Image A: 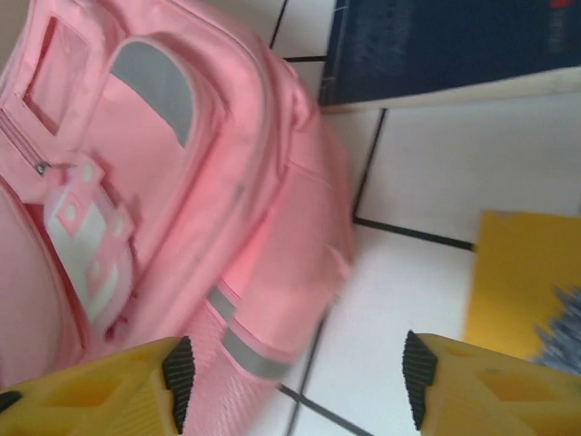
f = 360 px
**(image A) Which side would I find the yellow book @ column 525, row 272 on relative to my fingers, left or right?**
Should be right.

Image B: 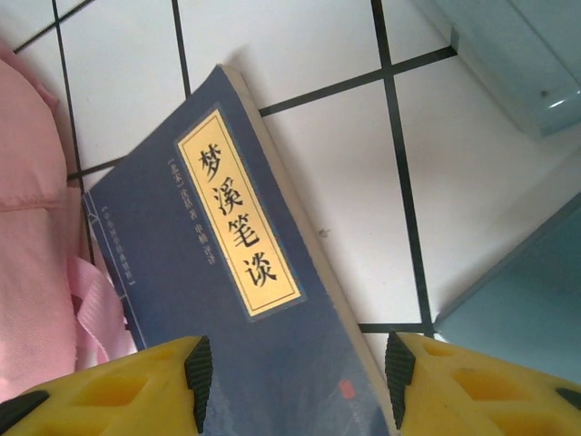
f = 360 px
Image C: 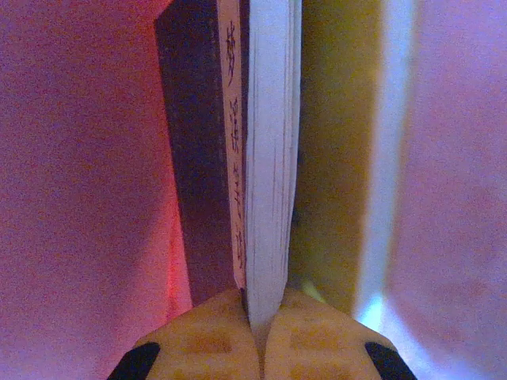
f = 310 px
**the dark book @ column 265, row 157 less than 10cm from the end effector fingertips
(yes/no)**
yes

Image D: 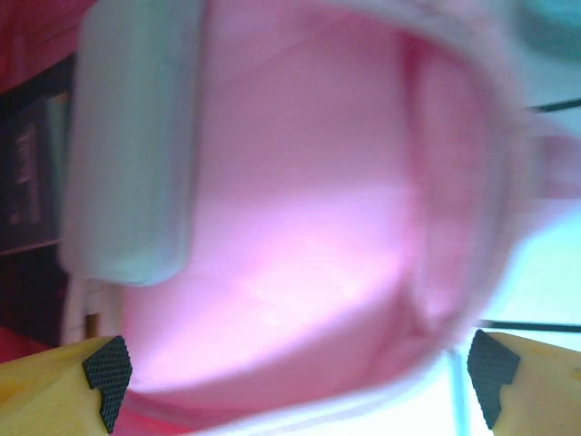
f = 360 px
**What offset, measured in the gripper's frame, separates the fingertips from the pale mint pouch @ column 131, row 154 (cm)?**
Shift 8cm left, 2cm up and 11cm forward.

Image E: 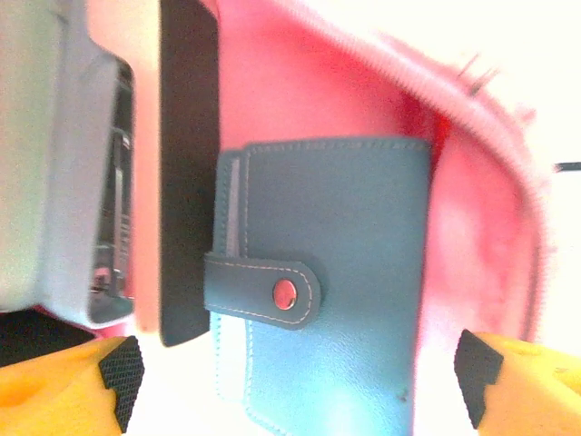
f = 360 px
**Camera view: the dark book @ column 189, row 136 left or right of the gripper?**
For the dark book @ column 189, row 136, it's left.

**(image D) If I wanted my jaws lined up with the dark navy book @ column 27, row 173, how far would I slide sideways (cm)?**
Something like 17cm left.

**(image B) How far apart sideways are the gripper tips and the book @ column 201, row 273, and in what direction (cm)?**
Should be 5cm left.

